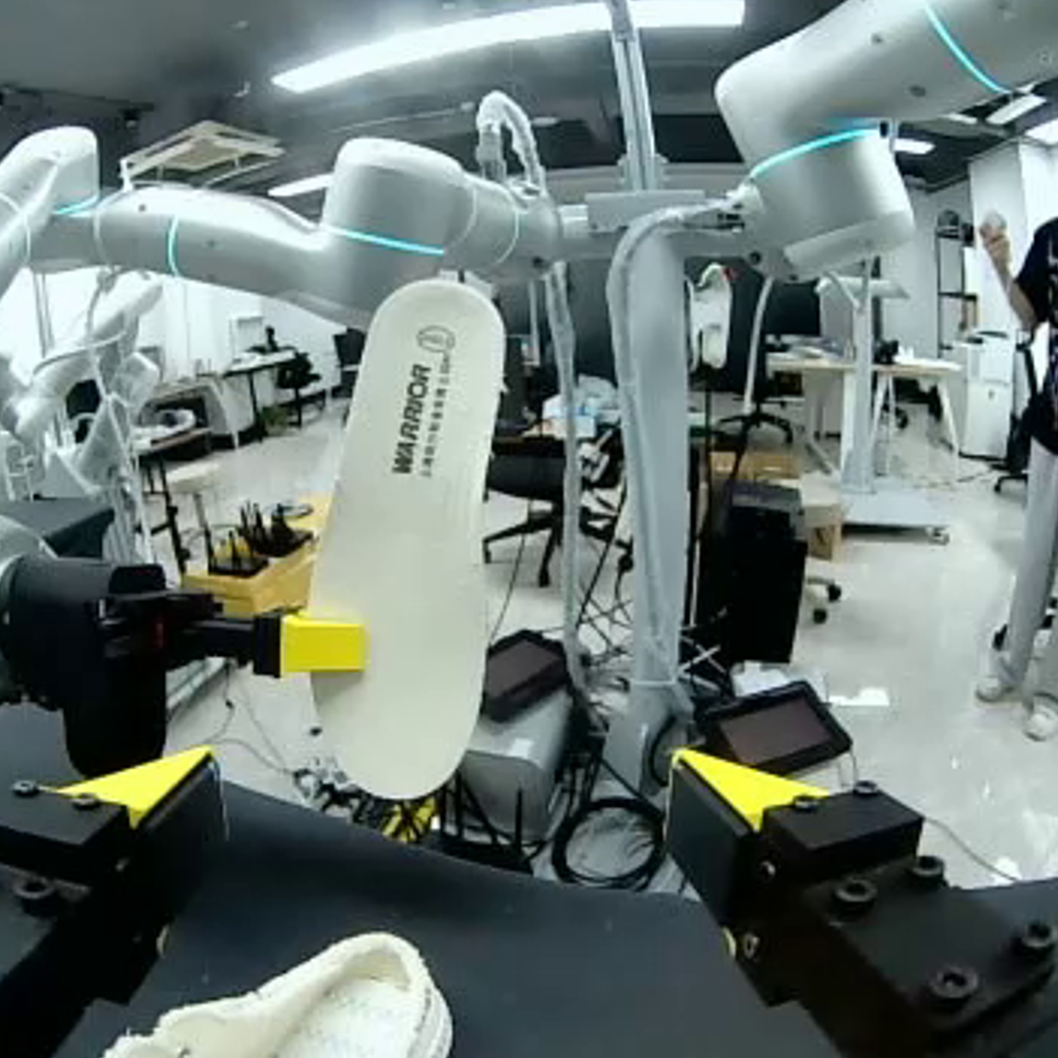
The insole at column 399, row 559 doesn't move. Which direction in the frame, up or down, does the shoe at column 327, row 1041 have to travel to reach it? Answer: up
Is the insole less than 0.03 metres wide? Answer: no
Does the shoe need to be pushed right or left to be horizontally centred in the photo? Answer: right
